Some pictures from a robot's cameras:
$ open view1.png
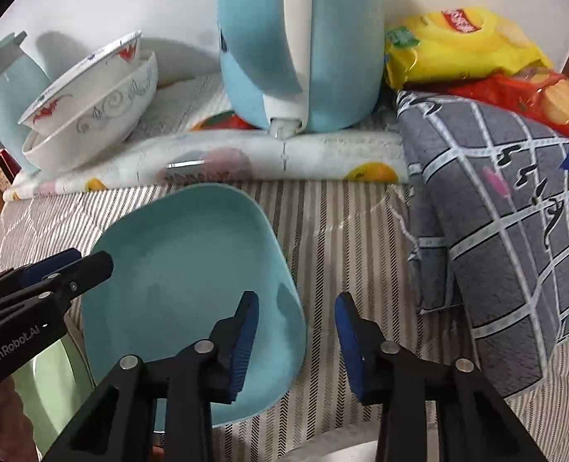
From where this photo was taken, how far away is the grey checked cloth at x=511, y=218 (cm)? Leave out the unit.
9.4
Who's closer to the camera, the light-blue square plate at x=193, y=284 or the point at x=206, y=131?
light-blue square plate at x=193, y=284
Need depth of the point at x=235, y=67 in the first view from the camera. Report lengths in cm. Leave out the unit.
16.0
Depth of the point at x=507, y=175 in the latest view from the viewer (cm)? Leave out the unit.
10.7
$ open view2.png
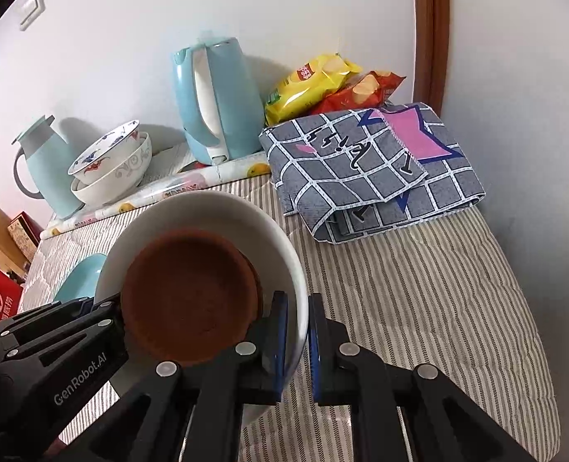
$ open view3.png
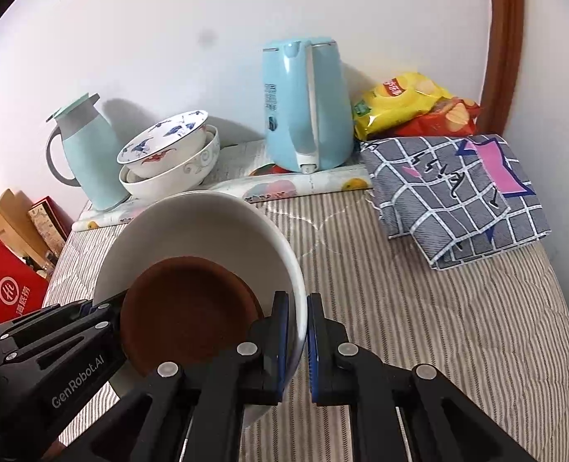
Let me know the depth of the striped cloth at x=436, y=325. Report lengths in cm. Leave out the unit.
21.6
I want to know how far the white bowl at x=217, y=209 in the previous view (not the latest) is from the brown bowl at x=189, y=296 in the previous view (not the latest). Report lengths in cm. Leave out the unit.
4.7
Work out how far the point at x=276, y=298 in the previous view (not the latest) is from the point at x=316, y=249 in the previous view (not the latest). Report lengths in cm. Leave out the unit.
18.2
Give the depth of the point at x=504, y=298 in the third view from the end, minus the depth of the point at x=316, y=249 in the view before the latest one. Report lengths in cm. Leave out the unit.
-20.2
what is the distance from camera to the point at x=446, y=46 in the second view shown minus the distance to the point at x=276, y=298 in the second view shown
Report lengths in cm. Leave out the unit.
22.3
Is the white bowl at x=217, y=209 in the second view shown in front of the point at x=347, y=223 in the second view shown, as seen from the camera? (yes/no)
Yes.
